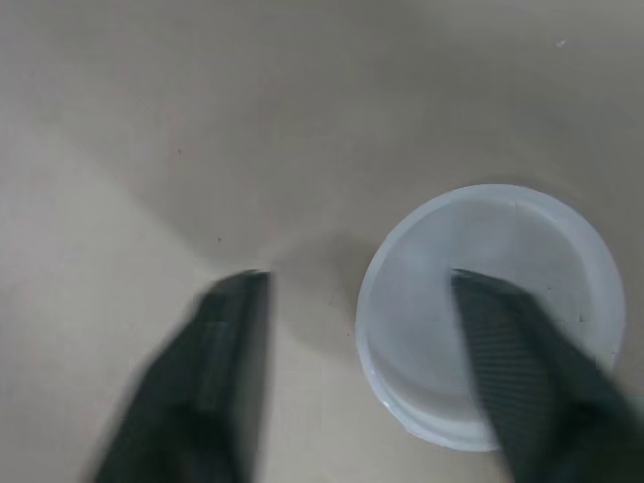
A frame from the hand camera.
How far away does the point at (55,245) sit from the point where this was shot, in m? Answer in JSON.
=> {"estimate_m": 0.113}
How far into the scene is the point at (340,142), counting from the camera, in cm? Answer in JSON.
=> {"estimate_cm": 10.9}
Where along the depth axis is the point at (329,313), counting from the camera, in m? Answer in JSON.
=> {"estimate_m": 0.110}
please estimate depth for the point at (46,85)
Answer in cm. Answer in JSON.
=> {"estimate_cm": 11.0}
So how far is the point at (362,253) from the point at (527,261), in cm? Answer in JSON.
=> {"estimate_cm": 4.6}
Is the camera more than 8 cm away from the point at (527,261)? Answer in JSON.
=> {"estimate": true}
